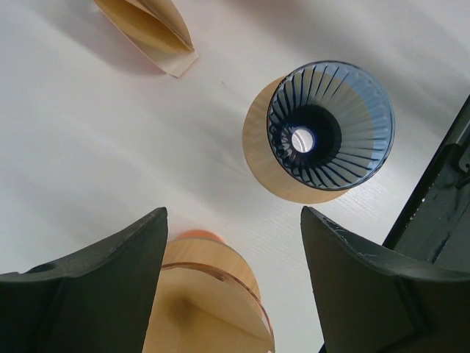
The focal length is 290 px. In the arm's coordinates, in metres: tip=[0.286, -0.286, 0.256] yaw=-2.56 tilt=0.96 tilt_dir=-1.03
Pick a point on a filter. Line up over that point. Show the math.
Filter: pixel (319, 129)
Going straight down, the gripper lands at: (226, 204)
Gap right in the image ≈ 0.087 m
Gap up in the image ≈ 0.074 m
Image right, in the arm's axes = (cos(yaw), sin(yaw)) = (cos(-2.56), sin(-2.56)) = (-0.836, -0.549)
Image up, in the arm's axes = (-sin(yaw), cos(yaw)) = (0.549, -0.836)
Move = gap right × image right + gap up × image up = 0.087 × (-0.836, -0.549) + 0.074 × (0.549, -0.836) = (-0.032, -0.110) m
Goal = tip + move = (0.286, -0.286) + (-0.032, -0.110) = (0.254, -0.396) m
Distance to move = √((-0.032)² + (-0.110)²) = 0.115 m
Lined up before moving (within 0.02 m)? 0.115 ≥ 0.02, so no
